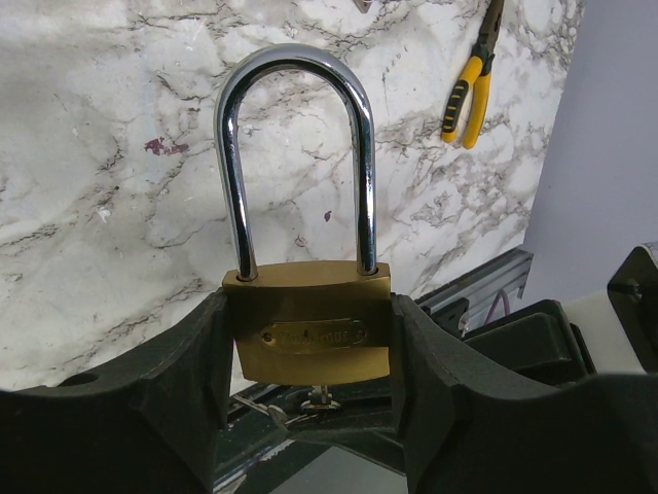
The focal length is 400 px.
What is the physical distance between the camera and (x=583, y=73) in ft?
1.879

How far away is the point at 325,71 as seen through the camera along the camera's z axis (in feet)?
0.368

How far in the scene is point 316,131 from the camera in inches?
11.88

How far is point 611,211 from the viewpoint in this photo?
59.0cm

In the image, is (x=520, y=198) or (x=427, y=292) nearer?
(x=427, y=292)

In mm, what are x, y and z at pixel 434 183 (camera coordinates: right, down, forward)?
(110, -74, 435)

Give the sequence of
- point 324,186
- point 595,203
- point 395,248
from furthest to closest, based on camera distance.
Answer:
point 595,203
point 395,248
point 324,186

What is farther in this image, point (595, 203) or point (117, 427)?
point (595, 203)

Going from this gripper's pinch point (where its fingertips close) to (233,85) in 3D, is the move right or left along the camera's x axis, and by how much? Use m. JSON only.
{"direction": "left", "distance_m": 0.021}

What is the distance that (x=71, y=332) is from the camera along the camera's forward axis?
231 mm

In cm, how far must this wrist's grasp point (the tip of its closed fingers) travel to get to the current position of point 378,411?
6.3

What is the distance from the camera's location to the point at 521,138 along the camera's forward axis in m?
0.543

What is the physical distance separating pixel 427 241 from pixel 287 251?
0.670 ft

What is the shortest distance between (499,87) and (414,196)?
0.172 metres

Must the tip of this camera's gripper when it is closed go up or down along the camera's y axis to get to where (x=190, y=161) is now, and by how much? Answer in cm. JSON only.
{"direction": "up", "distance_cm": 7.4}

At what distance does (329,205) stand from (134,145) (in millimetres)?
161

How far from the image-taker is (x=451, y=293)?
21.75 inches

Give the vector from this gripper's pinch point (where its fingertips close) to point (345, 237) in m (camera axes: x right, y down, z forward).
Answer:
(0.019, -0.032, 0.218)

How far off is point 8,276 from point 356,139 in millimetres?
193

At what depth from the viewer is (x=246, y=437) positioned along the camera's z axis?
0.370 meters

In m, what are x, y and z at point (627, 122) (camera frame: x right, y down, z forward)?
(0.407, -0.178, 0.549)

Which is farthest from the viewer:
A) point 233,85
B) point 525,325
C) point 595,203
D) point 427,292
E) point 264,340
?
point 595,203

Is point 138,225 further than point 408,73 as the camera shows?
No

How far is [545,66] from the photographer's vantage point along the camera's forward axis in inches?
20.43

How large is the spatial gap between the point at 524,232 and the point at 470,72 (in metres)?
0.364

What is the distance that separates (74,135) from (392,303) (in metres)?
0.179

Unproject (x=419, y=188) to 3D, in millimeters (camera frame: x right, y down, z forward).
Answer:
(91, -66, 420)
